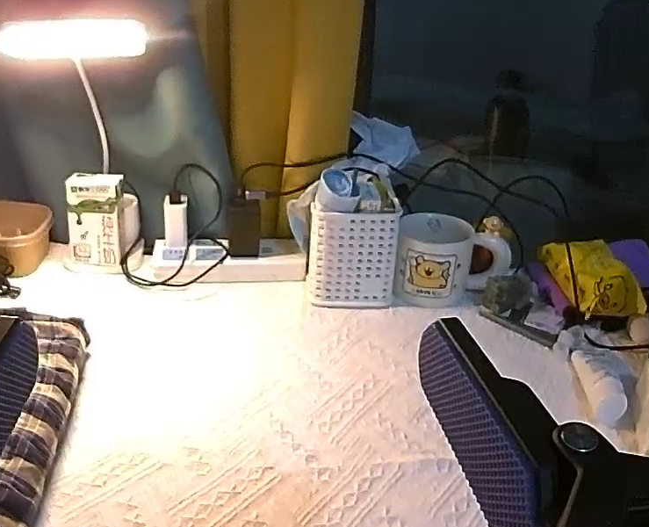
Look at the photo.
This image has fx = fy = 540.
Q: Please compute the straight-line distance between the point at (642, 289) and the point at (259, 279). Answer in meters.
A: around 0.485 meters
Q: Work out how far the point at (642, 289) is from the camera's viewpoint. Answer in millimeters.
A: around 599 millimeters
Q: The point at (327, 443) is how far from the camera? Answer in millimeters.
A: around 422 millimeters
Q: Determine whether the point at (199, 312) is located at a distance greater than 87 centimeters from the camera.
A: no
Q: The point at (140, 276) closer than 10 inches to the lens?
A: no
